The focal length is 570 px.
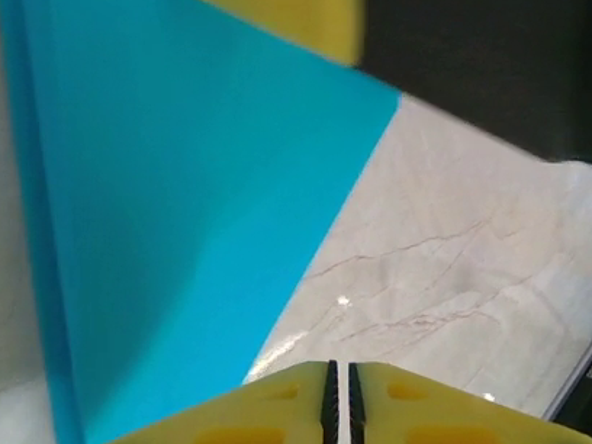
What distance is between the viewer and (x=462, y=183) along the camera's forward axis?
189 mm

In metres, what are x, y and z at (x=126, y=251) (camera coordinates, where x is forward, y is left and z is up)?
(0.106, 0.030, -0.005)

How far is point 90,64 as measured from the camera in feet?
0.299

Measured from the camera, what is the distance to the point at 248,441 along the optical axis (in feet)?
0.240

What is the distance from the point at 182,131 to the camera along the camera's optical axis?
10.7 centimetres

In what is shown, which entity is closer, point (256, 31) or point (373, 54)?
point (373, 54)

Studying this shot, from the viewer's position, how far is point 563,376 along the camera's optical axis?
340 mm

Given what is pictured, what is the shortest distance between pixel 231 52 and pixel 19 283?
0.179 ft

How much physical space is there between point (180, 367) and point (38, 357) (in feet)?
0.100

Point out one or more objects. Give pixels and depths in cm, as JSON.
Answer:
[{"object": "table", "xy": [463, 260], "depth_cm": 20.4}]

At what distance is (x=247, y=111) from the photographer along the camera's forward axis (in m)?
0.116

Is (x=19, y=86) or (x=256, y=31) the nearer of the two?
(x=19, y=86)

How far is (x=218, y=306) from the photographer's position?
4.93 inches

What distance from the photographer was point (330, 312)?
0.508ft

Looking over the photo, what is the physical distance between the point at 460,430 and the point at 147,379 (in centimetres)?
6.8

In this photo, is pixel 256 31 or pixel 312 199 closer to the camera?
pixel 256 31

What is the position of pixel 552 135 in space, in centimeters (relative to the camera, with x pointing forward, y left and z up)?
(7.0, -3.3, 1.1)

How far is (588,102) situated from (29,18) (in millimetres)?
79
